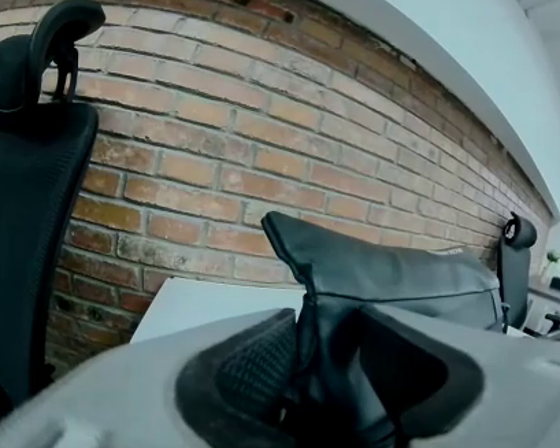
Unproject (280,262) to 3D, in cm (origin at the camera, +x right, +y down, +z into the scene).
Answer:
(-0.1, 8.6, 46.3)

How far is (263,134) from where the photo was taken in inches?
16.07

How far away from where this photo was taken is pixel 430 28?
0.923ft

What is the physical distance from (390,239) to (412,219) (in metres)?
0.100

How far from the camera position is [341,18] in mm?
374

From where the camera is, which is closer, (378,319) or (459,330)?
(459,330)

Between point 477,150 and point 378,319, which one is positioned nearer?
point 378,319

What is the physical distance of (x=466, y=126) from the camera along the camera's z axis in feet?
1.705

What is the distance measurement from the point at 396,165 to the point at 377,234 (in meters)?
0.202

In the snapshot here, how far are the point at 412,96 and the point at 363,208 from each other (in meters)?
0.380

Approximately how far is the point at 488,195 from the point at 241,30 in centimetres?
108.7

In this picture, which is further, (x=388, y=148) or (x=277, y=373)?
(x=388, y=148)

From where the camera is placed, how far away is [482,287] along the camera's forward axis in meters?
0.137

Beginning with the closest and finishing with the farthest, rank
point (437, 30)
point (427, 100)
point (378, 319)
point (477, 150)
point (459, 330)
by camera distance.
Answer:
point (459, 330), point (378, 319), point (437, 30), point (427, 100), point (477, 150)

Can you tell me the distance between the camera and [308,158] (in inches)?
17.10

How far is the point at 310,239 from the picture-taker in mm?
116

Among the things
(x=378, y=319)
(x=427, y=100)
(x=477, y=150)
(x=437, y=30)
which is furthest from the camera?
(x=477, y=150)

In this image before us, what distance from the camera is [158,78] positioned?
34.5cm

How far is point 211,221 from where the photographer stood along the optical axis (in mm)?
419

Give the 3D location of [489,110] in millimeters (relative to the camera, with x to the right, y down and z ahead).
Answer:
(686, -390, 407)

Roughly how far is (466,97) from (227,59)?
71.7 cm

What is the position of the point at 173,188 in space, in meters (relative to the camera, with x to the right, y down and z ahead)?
(-0.209, -0.066, 0.394)

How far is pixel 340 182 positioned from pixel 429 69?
0.452m
